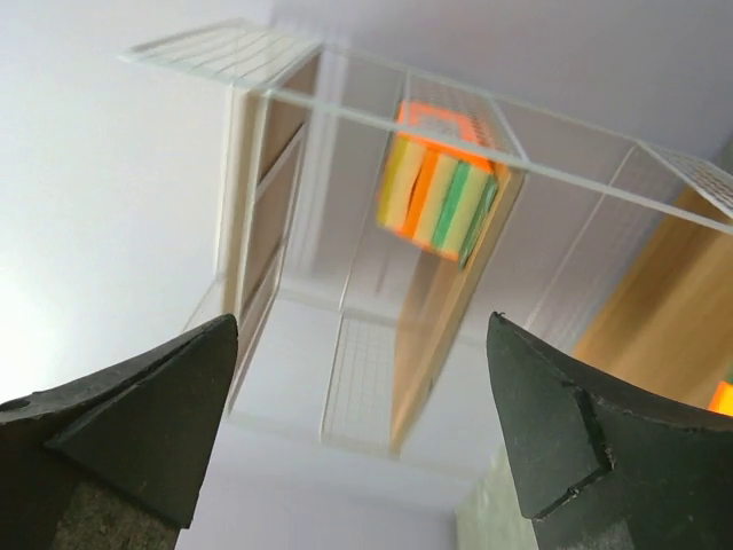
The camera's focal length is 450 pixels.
depth from camera for the orange pack seen at (441, 189)
(in inches) Digits only.
=> 12.4
Is the point at (470, 253) less than 23in out from the lens? (yes/no)
=> yes
What depth would a depth sensor at the camera report for the point at (313, 57) (inches)? Digits only.
=> 15.1
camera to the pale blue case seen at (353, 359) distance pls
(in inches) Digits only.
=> no pale blue case visible
